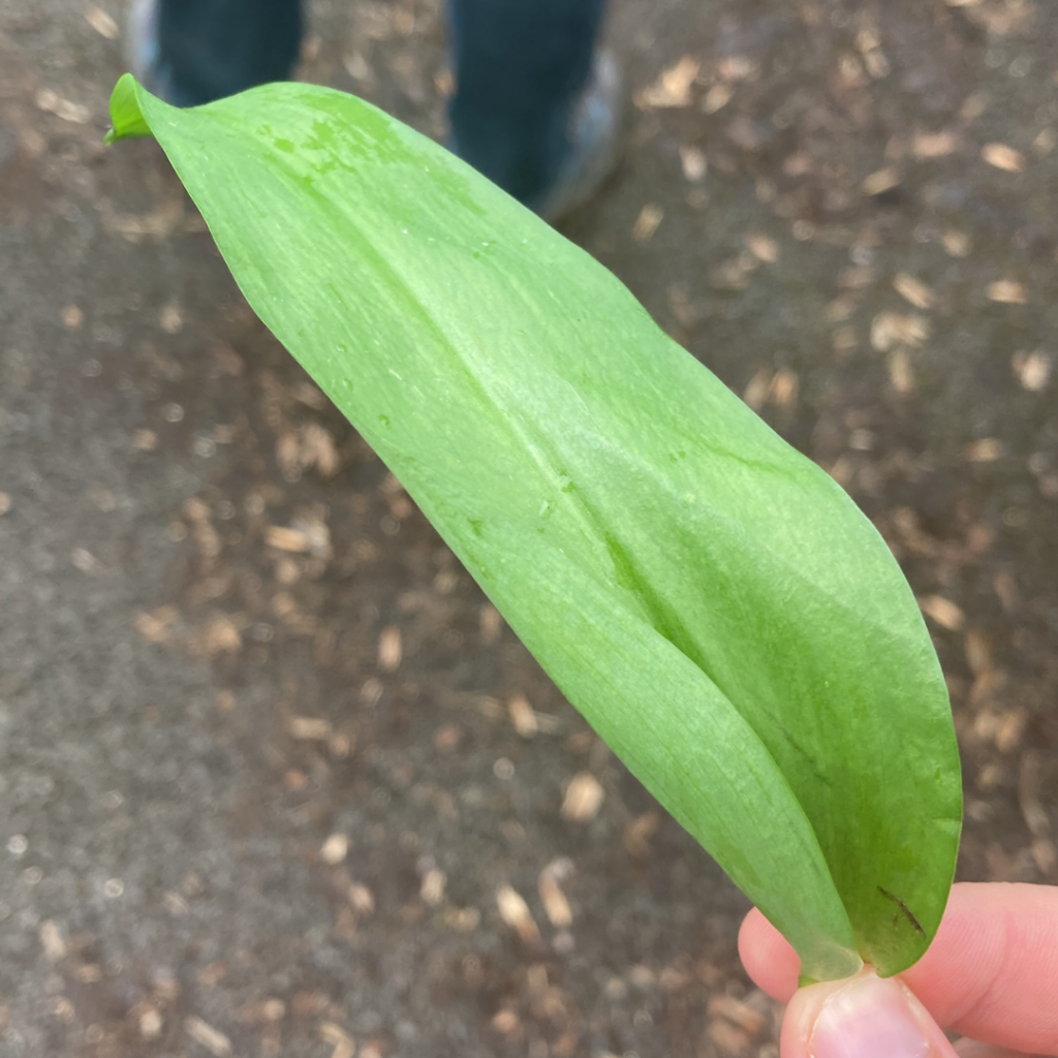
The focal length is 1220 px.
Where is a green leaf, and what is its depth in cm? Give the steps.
Pixel: (608, 509)
Edges: (131, 84), (943, 902)
Span in the image = sqrt((943 - 131)^2 + (902 - 84)^2) = 1153 px
Real span ≈ 14.5 cm
Distance = focal length * real span / span in the image = 1220 * 14.5 / 1153 = 15.3 cm
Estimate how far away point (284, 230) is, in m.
0.15
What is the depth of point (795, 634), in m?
0.15
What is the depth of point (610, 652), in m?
0.14
